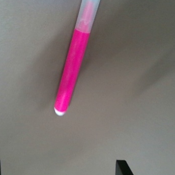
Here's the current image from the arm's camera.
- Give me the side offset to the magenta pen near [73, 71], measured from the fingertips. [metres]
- Right: 0.01 metres.
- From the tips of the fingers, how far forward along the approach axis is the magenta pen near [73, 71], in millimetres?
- 52 millimetres.
